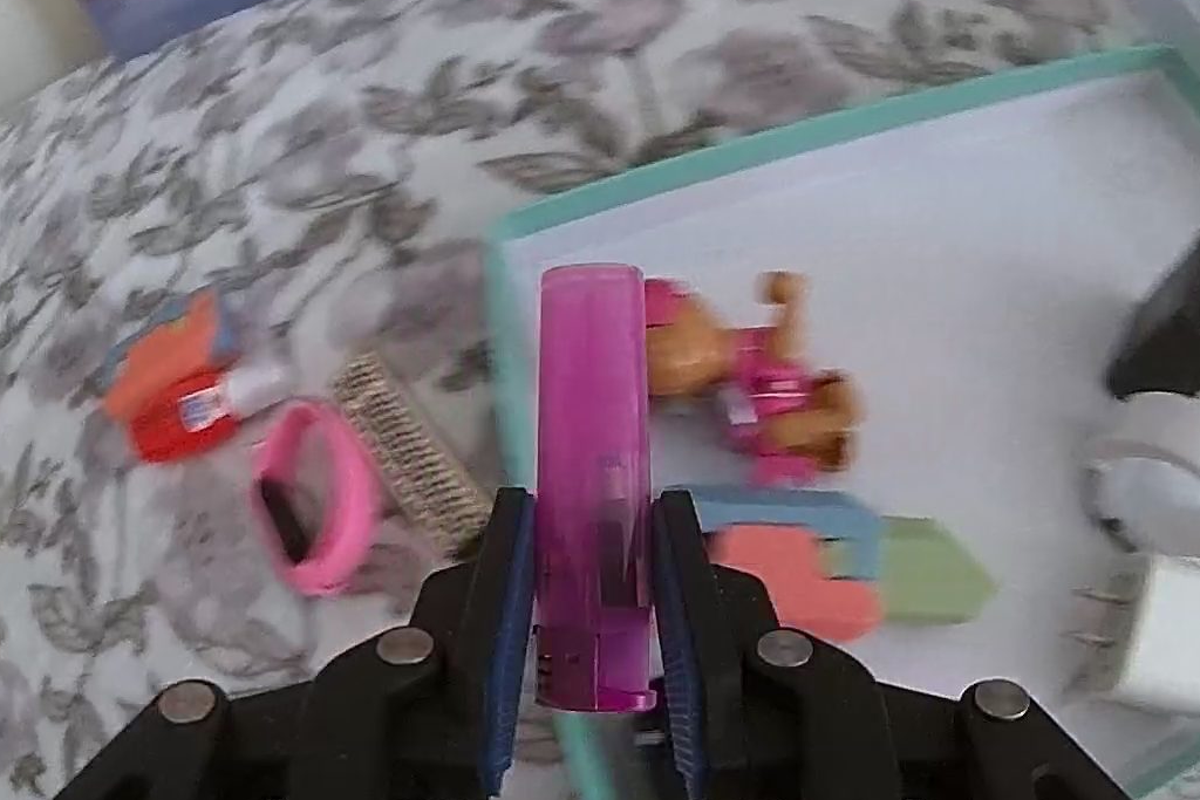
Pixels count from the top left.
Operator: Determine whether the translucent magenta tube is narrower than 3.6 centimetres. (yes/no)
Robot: Yes.
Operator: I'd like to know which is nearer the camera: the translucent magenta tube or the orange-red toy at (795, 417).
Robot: The translucent magenta tube.
